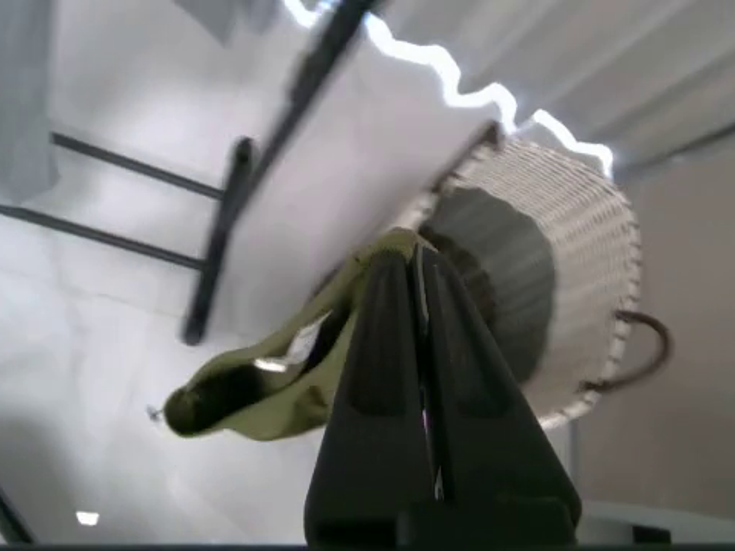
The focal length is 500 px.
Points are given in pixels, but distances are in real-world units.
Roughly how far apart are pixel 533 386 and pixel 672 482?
507mm

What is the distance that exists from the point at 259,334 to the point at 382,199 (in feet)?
1.328

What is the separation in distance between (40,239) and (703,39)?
4.374ft

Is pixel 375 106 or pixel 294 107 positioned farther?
pixel 375 106

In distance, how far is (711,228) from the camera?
1.034 metres

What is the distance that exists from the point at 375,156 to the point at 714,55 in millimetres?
764

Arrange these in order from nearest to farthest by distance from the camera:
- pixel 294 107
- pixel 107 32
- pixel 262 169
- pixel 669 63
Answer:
pixel 294 107 < pixel 262 169 < pixel 107 32 < pixel 669 63

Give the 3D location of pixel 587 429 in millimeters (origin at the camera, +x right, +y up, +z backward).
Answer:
(511, -358, -1144)

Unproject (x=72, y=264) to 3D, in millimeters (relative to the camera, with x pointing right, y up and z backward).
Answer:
(-481, 19, -803)

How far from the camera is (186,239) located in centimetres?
89.0

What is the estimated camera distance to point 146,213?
2.853 ft

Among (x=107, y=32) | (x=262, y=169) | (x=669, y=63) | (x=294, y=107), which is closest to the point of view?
(x=294, y=107)

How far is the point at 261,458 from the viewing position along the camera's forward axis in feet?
2.807

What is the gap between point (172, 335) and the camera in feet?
2.770

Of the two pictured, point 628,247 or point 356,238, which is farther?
point 356,238

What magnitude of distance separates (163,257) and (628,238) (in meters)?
0.760

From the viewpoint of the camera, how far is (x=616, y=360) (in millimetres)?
630

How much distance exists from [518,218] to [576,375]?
12.30 inches

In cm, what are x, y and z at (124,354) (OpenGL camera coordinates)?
(-39.6, -12.9, -80.4)

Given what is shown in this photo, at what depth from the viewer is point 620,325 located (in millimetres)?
664

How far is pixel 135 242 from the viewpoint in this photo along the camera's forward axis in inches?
33.42

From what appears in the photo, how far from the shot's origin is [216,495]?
0.809 m

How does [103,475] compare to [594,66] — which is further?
[594,66]
